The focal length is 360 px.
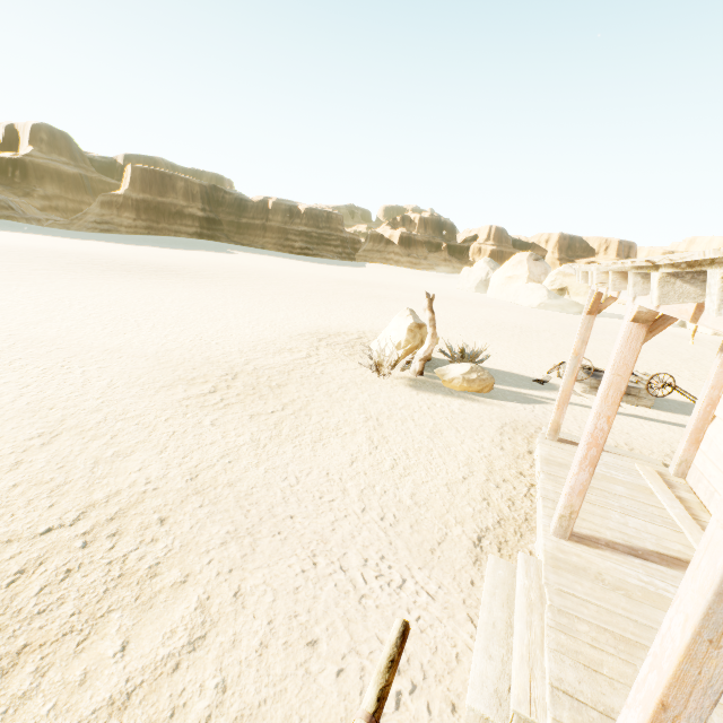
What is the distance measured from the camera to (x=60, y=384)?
23.1 ft

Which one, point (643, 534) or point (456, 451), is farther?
point (456, 451)

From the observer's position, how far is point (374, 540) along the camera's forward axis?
419cm

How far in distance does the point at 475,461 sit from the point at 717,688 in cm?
479

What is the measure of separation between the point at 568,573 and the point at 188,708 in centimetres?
340

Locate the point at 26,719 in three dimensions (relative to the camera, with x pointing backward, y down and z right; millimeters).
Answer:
(-2354, 2328, -2181)

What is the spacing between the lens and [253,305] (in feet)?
59.2

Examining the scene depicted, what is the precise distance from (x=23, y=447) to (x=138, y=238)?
77012 millimetres

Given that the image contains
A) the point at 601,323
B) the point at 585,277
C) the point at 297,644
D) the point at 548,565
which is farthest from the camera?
the point at 601,323

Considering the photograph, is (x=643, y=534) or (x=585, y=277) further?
(x=585, y=277)

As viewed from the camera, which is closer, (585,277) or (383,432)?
(585,277)

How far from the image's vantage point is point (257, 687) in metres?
2.68

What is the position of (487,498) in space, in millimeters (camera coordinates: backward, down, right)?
(-5219, 1981, 1818)

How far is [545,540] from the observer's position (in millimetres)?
3918

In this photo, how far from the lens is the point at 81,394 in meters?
6.74

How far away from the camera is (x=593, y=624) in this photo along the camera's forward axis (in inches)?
119

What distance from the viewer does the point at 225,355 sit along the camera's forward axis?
10008mm

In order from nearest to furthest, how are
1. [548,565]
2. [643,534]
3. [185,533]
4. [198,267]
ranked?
[548,565]
[185,533]
[643,534]
[198,267]

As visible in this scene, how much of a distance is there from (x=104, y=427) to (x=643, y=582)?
7297 millimetres

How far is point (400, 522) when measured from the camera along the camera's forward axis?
4531mm

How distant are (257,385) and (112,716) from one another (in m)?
6.10

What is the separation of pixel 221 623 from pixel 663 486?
5.98 metres

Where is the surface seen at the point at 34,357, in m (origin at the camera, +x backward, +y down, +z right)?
(-8.18, -0.09, -7.40)
